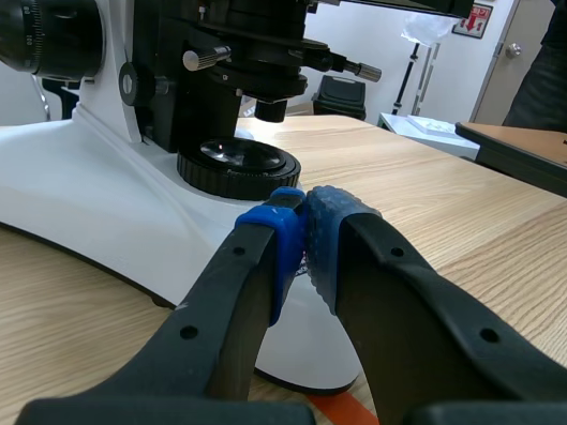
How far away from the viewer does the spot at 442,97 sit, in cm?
263.6 cm
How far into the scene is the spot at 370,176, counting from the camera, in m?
0.513 m
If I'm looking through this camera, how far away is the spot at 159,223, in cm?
20.0 cm
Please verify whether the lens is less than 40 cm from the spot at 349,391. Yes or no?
yes
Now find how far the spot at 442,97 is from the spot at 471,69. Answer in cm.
25.5 cm
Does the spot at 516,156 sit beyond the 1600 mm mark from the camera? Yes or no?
no
